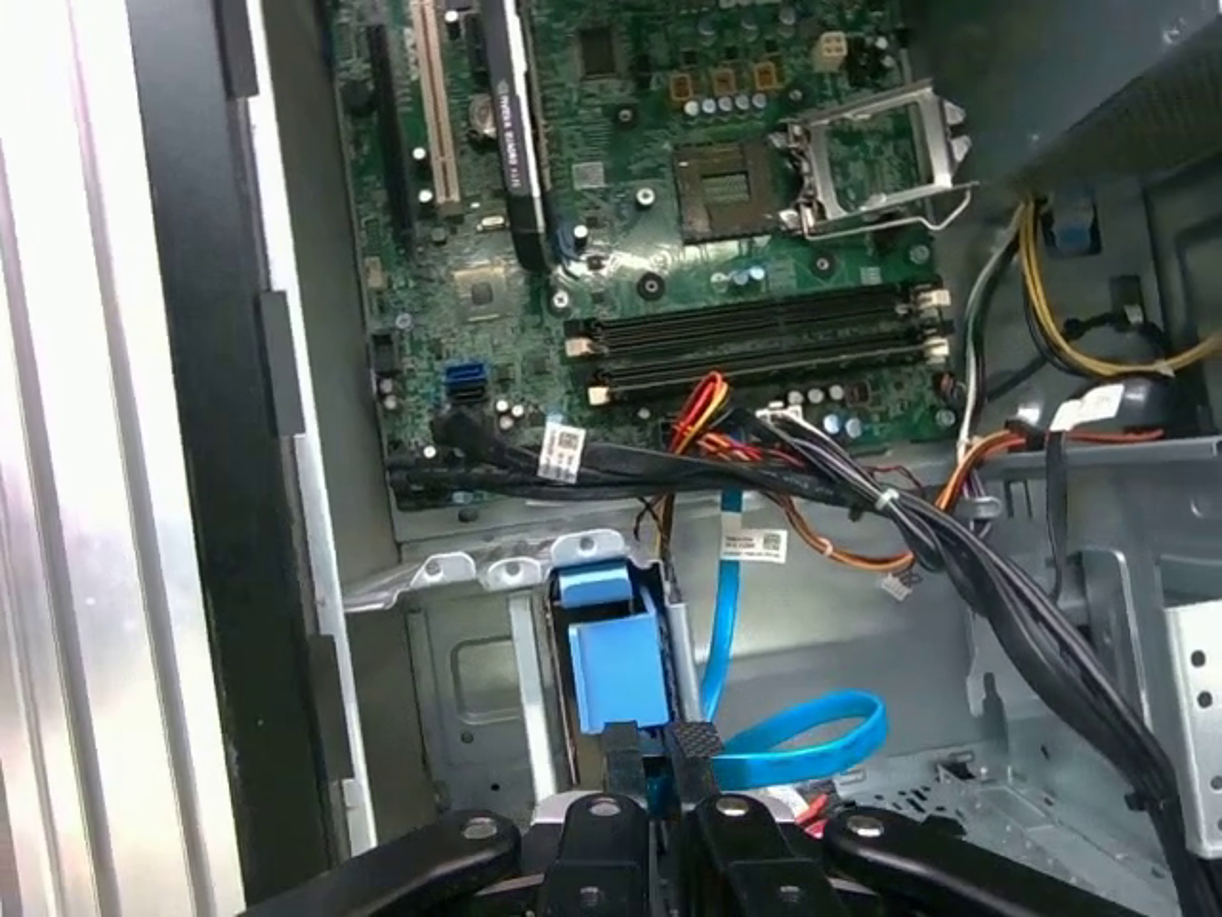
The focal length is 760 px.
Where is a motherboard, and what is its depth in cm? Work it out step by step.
Position in the image: (587, 239)
Opposite edges: (358, 230), (911, 218)
Span in the image = √((911 − 358)² + (230 − 218)²) = 553 px
Physical span ≈ 23.3 cm
Depth = focal length × physical span / span in the image = 760 × 23.3 / 553 = 32.0 cm
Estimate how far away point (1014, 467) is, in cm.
28.6
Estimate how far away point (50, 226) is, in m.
0.33
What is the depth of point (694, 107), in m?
0.32
